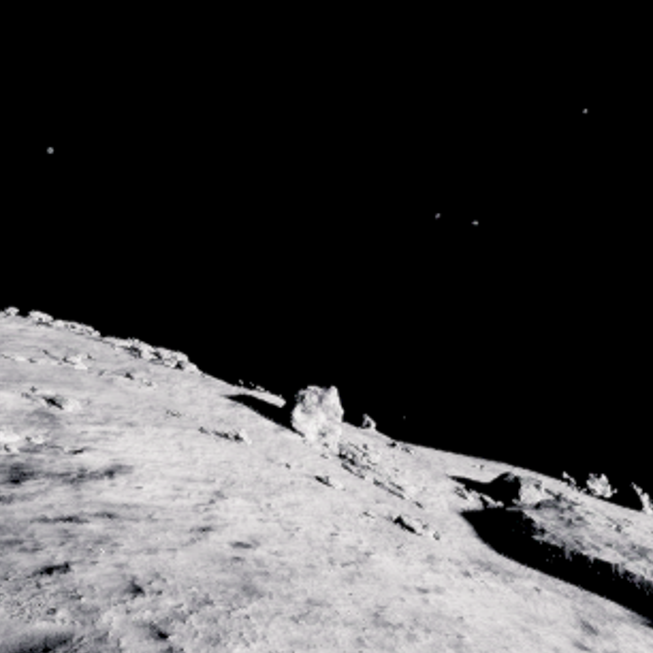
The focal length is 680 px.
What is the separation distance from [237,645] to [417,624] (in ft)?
14.9

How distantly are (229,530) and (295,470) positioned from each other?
13.6 metres

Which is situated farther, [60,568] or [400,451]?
[400,451]

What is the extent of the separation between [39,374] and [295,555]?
20197mm

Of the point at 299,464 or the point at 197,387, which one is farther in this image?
the point at 197,387

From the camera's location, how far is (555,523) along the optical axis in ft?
104

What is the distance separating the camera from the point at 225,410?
34464mm

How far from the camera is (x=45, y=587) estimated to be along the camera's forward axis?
7.10 m

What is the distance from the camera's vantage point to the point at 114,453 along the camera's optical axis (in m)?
19.5

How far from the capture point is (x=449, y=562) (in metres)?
20.7

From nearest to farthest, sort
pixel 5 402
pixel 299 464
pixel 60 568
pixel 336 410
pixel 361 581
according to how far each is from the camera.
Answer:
1. pixel 60 568
2. pixel 361 581
3. pixel 5 402
4. pixel 299 464
5. pixel 336 410

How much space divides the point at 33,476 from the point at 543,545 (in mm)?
21361

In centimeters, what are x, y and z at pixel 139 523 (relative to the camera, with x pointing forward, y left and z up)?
(1213, 353, -377)

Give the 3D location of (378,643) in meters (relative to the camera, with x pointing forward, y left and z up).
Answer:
(8.84, -0.66, -4.27)

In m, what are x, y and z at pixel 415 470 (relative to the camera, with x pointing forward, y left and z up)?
(40.35, -4.97, -8.79)

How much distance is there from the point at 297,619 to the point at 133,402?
2233cm

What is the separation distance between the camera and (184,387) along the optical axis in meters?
37.8

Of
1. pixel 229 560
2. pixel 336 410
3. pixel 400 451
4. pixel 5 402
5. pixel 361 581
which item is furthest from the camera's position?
pixel 400 451

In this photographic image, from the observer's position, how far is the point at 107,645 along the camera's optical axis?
5998mm

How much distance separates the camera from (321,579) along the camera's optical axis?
11.8 meters

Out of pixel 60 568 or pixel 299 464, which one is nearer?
pixel 60 568

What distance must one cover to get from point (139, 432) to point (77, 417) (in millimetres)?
2252

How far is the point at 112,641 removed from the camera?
6.12 m
